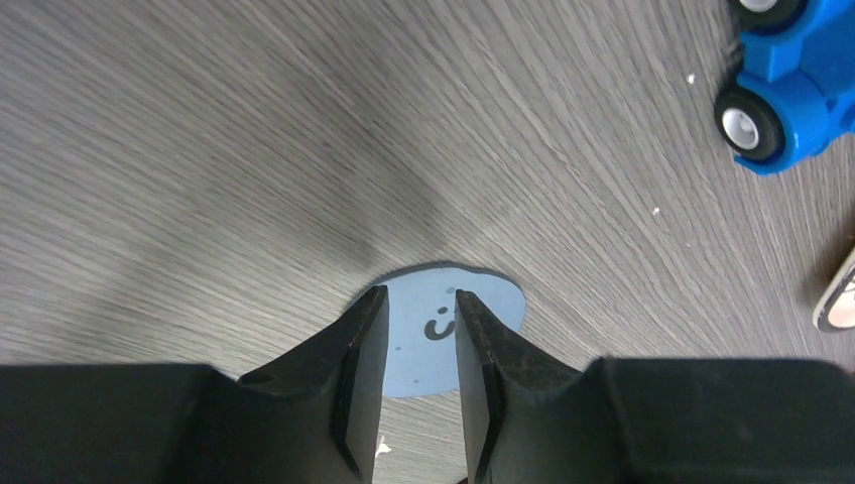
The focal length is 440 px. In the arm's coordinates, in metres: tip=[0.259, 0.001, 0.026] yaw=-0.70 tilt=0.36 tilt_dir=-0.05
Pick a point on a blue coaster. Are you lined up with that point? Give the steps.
Blue coaster: pixel (422, 286)
Going straight down, the gripper lands at: (406, 267)
Error right in the image ≈ 0.006 m
Error up in the image ≈ -0.010 m
Image right, in the arm's axes = (cos(yaw), sin(yaw)) = (cos(-0.70), sin(-0.70)) = (0.765, -0.644)
Image up, in the arm's axes = (-sin(yaw), cos(yaw)) = (0.644, 0.765)
Move = error right * image right + error up * image up = 0.006 * (0.765, -0.644) + (-0.010) * (0.644, 0.765) = (-0.002, -0.012) m
Target = tip + move = (0.259, 0.001) + (-0.002, -0.012) = (0.257, -0.011) m
Distance to move = sqrt((-0.002)^2 + (-0.012)^2) = 0.012 m
Lined up (within 0.02 m)? 0.012 < 0.02, so yes
